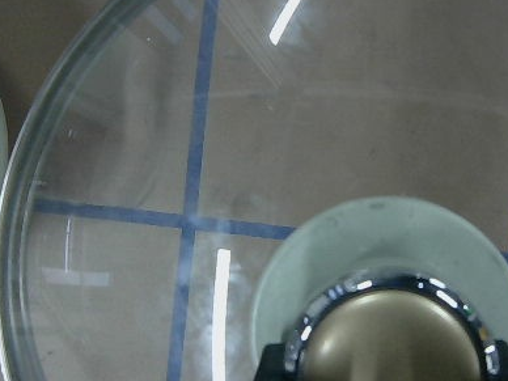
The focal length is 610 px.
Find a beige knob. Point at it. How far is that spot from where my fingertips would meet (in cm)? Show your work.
Where the fingertips would meet: pixel (383, 375), depth ≈ 16.0 cm
Beige knob: pixel (389, 367), depth ≈ 13.9 cm
Forward = object depth - fingertip depth = 13.9 - 16.0 = -2.1 cm
Right of the fingertips ≈ 0.0 cm
Down from the fingertips ≈ -1.0 cm
Distance = √(forward² + right² + down²) = √((-2.1)² + 0.0² + (-1.0)²) = 2.3 cm
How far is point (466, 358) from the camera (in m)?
0.137
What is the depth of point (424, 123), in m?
0.424
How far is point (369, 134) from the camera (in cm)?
42.1
